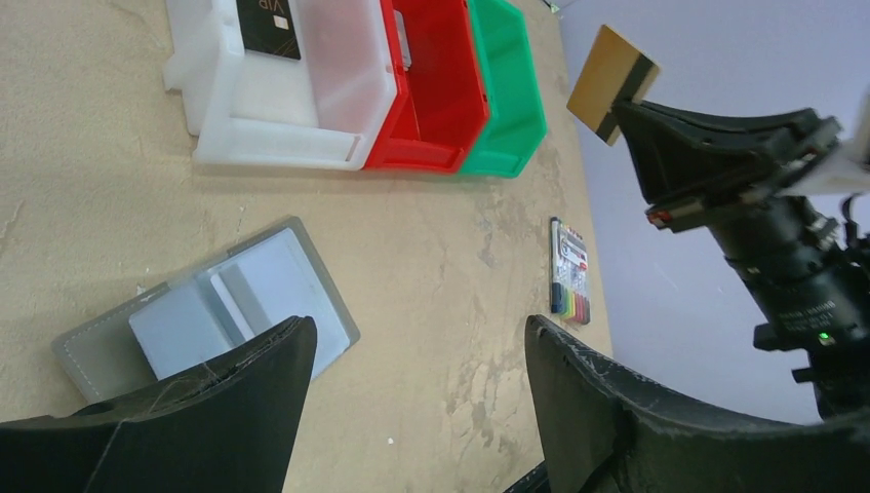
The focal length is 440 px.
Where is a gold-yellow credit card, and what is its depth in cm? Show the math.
Location: (610, 82)
Endpoints: (583, 122), (632, 45)
Apparent size = sqrt((632 - 583)^2 + (122 - 45)^2) = 91 px
Physical size ≈ 7.1 cm
Depth = focal length * physical size / apparent size = 440 * 7.1 / 91 = 34.3 cm
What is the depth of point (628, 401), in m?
0.08
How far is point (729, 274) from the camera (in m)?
0.66
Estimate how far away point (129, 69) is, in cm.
24.8
